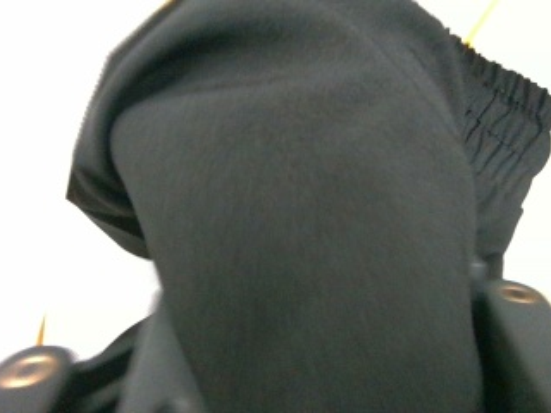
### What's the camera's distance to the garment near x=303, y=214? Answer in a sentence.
Measured from the camera, the garment near x=303, y=214 is 5.7 centimeters away.

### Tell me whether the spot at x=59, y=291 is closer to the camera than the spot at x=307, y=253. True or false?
False.

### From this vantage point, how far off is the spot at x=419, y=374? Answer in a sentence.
From the viewpoint of this photo, the spot at x=419, y=374 is 5.4 centimeters away.

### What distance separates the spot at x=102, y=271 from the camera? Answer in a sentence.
As far as I can tell, the spot at x=102, y=271 is 14.2 centimeters from the camera.

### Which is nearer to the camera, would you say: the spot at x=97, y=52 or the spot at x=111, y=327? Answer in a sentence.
For the spot at x=97, y=52 versus the spot at x=111, y=327, closer to the camera is the spot at x=111, y=327.

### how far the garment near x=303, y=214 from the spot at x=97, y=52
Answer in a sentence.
The straight-line distance between the garment near x=303, y=214 and the spot at x=97, y=52 is 16.6 centimeters.

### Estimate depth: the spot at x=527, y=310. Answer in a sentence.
The z-distance from the camera to the spot at x=527, y=310 is 6.7 centimeters.

